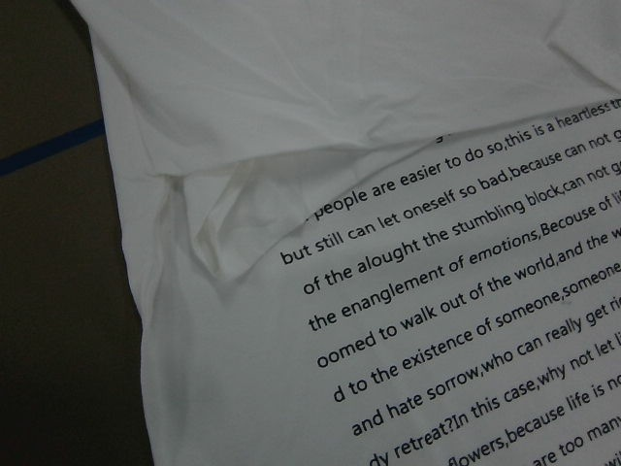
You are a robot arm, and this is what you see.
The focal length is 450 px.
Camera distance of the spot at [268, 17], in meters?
0.30 m
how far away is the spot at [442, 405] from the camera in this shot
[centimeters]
27 cm
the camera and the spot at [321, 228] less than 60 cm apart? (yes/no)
yes
